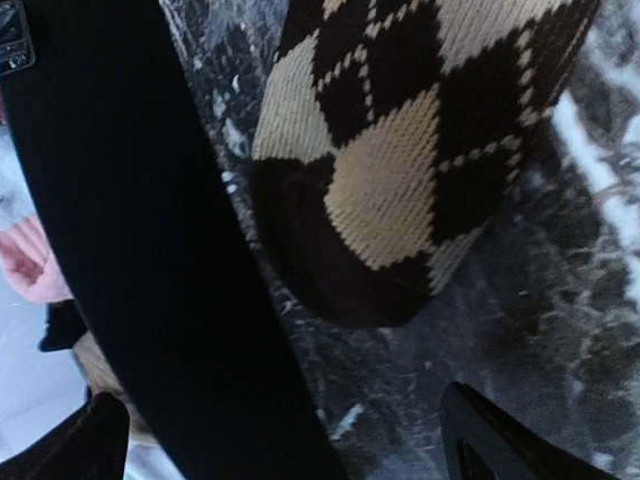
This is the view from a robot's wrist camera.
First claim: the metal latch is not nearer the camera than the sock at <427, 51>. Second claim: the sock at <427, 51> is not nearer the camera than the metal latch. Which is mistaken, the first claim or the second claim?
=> the second claim
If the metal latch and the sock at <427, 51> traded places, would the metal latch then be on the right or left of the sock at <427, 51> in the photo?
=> right
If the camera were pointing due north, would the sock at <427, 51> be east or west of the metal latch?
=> east
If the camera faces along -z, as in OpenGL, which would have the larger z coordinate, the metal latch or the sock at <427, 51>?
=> the sock
